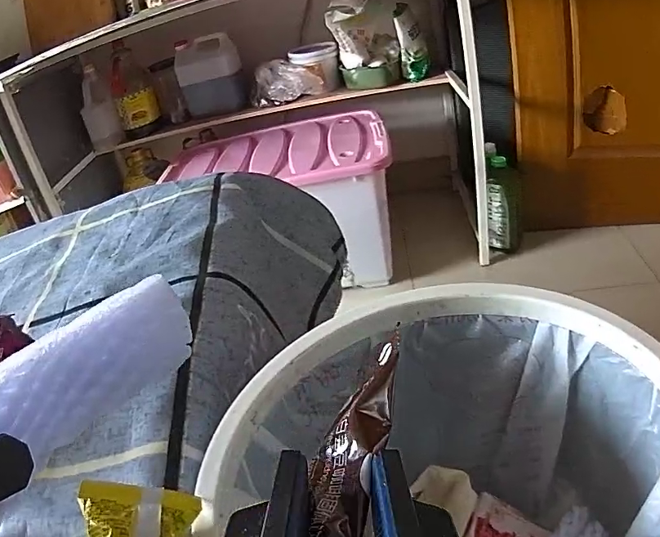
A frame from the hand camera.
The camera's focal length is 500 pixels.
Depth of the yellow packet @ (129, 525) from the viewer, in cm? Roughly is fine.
16 centimeters
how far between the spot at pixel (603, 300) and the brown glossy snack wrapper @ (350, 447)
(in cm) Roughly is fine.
104 centimeters
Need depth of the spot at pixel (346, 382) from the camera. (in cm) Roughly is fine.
28 centimeters
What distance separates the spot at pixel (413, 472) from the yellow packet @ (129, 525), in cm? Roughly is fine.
20 centimeters
